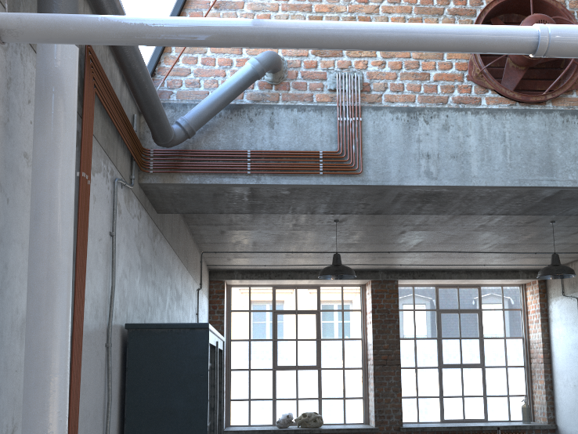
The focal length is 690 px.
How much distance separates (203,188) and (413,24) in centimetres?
348

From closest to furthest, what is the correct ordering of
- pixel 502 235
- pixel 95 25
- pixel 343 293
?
1. pixel 95 25
2. pixel 502 235
3. pixel 343 293

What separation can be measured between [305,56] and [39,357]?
4132 millimetres

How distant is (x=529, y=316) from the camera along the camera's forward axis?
14.4 meters

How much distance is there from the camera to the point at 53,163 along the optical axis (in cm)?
246

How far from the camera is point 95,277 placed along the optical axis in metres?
4.01

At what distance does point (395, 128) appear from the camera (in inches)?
224

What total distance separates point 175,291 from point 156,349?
3241 mm

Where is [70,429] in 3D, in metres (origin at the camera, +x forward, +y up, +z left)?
(3.30, -1.01, 1.04)

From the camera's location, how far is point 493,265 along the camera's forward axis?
1335 cm

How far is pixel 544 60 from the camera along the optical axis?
612 centimetres

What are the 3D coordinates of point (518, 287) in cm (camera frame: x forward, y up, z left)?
(1475, -151, -493)

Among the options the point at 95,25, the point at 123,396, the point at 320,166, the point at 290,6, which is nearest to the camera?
the point at 95,25

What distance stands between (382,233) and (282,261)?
3.00 metres

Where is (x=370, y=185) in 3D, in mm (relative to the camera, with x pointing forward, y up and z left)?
(5581, 254, -652)

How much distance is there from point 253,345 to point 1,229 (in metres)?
12.0

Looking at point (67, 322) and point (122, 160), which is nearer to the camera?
point (67, 322)

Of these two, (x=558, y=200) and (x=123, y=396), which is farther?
(x=558, y=200)

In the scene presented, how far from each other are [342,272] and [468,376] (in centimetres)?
682

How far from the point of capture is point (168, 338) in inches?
186

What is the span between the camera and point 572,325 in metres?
12.7

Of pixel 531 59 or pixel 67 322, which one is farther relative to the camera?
pixel 531 59

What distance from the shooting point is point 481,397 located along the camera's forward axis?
46.6 feet
